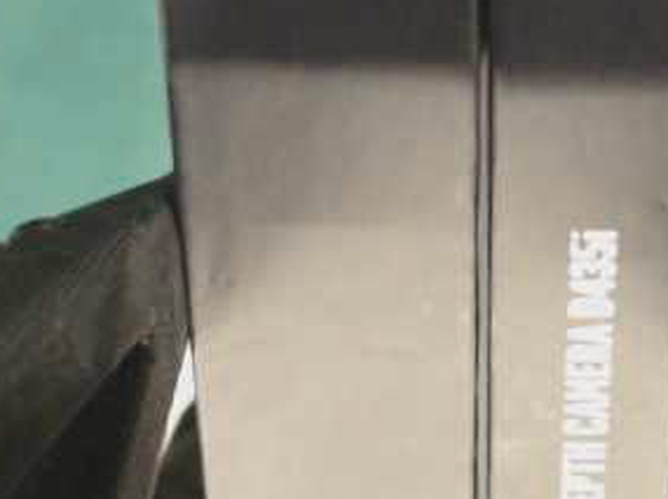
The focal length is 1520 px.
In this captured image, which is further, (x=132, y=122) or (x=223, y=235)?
(x=132, y=122)

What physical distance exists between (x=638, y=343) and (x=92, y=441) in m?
0.05

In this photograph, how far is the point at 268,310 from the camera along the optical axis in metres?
0.14

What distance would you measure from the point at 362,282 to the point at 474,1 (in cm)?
3.1

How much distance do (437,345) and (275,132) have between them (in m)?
0.03

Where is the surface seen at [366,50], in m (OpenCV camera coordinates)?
(0.003, -0.017, 0.127)

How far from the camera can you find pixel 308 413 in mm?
151

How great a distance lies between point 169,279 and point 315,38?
0.03 metres

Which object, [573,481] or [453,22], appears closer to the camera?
[453,22]

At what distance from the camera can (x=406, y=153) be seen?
13.4 centimetres

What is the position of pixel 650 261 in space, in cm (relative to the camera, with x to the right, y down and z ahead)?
(2.9, 0.1, 13.7)

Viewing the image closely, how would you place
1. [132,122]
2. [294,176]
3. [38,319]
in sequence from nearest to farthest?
[38,319] < [294,176] < [132,122]

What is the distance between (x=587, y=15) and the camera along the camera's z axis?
12.4 centimetres

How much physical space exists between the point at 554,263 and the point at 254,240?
27mm

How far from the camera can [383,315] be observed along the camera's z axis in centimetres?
14.4

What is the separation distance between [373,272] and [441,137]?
0.052 feet

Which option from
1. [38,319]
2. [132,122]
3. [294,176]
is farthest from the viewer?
[132,122]

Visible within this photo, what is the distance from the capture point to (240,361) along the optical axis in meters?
0.15

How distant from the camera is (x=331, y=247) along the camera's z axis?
140mm

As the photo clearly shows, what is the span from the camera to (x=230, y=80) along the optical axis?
0.425ft

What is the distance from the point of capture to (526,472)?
0.498 feet

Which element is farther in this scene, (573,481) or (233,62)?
(573,481)

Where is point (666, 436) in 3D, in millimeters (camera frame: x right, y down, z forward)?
(32, 18, 148)
